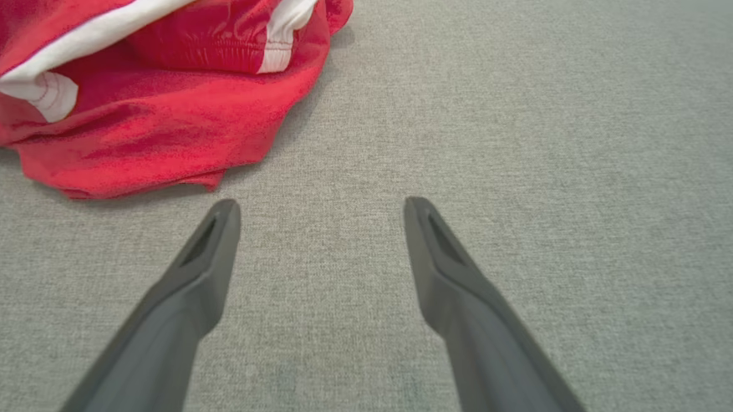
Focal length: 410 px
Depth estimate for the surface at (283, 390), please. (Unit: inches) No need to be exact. Estimated at 6 in.
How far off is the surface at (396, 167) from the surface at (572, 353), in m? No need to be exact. 0.11 m or so.
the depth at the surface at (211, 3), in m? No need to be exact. It's roughly 0.19 m from the lens.
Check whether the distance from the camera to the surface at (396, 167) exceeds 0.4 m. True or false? False.
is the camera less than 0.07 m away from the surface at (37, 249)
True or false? False.
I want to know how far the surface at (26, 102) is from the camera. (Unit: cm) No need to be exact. About 16 cm.
